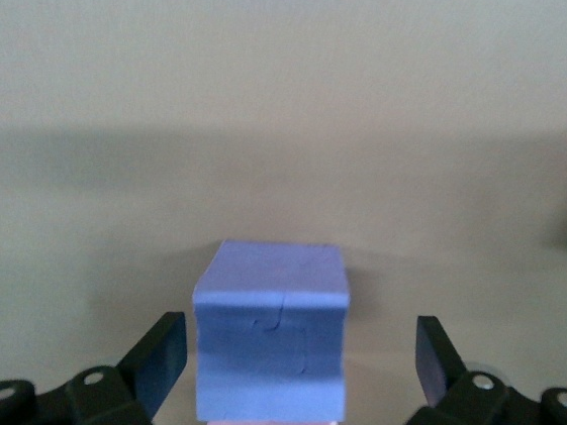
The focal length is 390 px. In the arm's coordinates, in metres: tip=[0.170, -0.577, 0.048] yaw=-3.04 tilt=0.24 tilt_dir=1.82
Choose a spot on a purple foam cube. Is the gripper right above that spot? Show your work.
Purple foam cube: pixel (271, 344)
Going straight down, the gripper lands at: (301, 334)
Offset right in the image ≈ -0.012 m
Offset up in the image ≈ 0.001 m
Image right, in the arm's axes = (cos(yaw), sin(yaw)) = (cos(-3.04), sin(-3.04)) = (-0.995, -0.101)
Image up, in the arm's axes = (-sin(yaw), cos(yaw)) = (0.101, -0.995)
Move = offset right × image right + offset up × image up = -0.012 × (-0.995, -0.101) + 0.001 × (0.101, -0.995) = (0.012, 0.000) m
New position = tip + move = (0.170, -0.577) + (0.012, 0.000) = (0.182, -0.577) m
Length of the move = √(0.012² + 0.000²) = 0.012 m
Lined up (within 0.02 m)? 0.012 < 0.02, so yes
